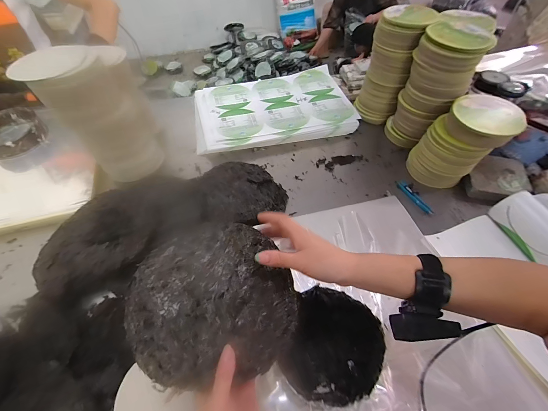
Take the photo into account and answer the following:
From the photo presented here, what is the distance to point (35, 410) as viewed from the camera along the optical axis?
414mm

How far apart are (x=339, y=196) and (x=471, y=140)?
0.326 m

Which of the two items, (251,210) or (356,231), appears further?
(251,210)

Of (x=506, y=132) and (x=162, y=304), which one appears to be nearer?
(x=162, y=304)

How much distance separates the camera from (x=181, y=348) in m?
0.303

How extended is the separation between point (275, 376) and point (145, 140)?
2.175 feet

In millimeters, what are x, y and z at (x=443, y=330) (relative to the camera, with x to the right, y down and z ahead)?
(191, 142, 298)

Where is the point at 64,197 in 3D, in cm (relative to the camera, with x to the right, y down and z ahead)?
(-92.9, -3.5, 116.8)

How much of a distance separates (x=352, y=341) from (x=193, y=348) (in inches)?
10.51

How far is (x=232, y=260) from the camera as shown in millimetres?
360

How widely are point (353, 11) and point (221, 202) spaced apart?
87.01 inches

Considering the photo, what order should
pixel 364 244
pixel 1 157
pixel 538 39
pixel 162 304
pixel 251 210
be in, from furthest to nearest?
pixel 538 39, pixel 1 157, pixel 251 210, pixel 364 244, pixel 162 304

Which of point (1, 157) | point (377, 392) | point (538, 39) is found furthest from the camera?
point (538, 39)

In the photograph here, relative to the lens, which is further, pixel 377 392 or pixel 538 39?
pixel 538 39

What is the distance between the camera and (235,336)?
320mm

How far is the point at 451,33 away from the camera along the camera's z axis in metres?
0.629

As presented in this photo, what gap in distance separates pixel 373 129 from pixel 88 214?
2.774 feet

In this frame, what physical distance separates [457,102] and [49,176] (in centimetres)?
149.2

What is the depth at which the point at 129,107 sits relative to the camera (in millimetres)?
682

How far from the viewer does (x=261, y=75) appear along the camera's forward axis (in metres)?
2.101

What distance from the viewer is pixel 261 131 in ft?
2.754

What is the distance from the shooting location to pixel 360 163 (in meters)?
0.791

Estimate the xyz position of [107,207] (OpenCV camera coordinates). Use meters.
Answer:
(-0.382, 0.006, 0.604)
